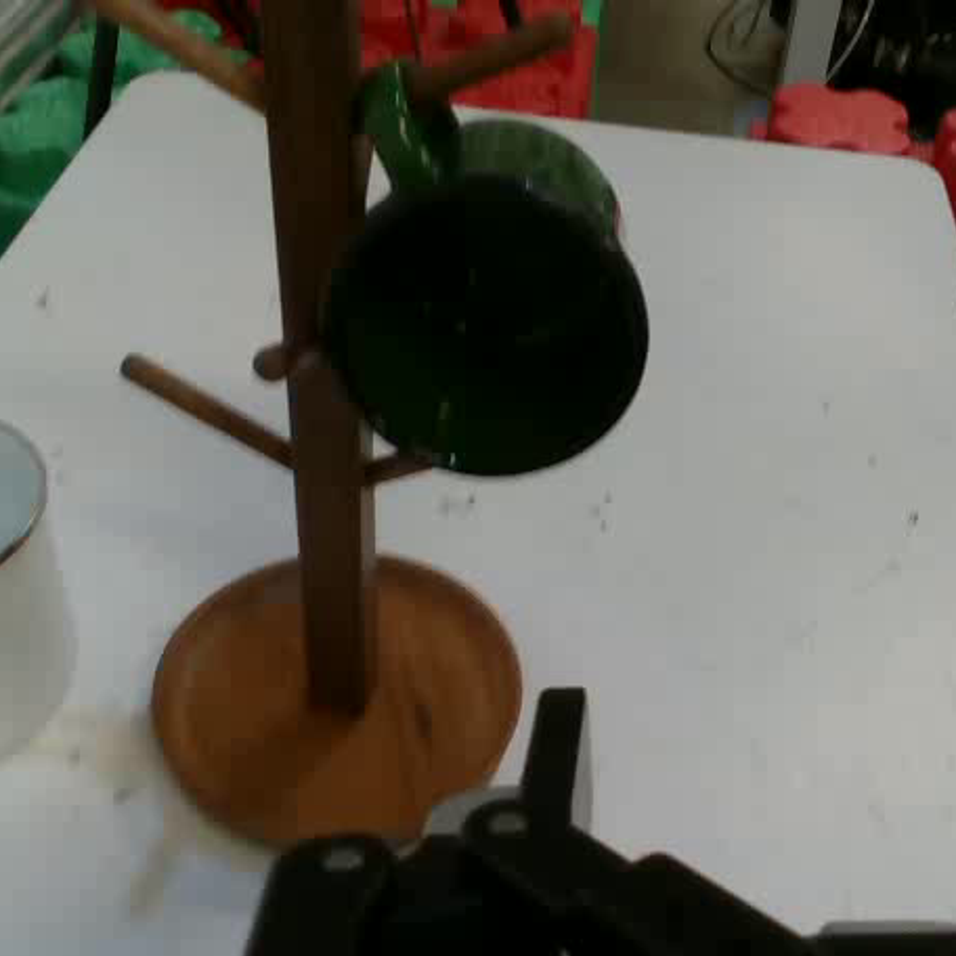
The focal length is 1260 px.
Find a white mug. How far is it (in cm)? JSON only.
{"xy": [15, 609], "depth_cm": 45.4}
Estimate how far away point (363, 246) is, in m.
0.334
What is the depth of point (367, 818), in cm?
46.7
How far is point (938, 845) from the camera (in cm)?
50.8
